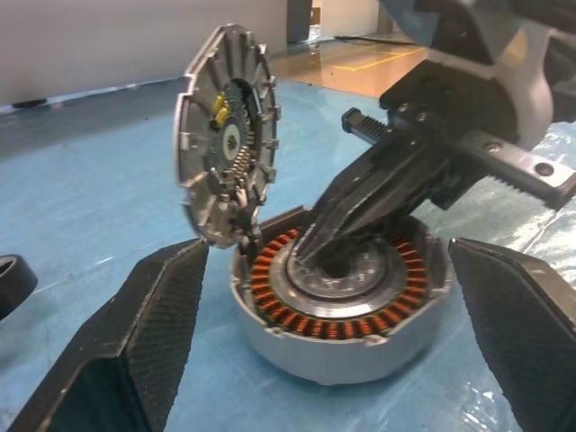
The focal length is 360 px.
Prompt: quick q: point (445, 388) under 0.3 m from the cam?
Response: yep

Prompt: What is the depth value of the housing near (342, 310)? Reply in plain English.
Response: It's about 0.138 m away.

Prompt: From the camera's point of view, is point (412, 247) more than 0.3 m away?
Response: nope

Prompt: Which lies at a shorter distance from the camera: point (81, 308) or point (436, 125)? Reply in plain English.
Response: Closer: point (436, 125)

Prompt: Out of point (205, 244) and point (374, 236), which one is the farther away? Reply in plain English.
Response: Farther: point (374, 236)

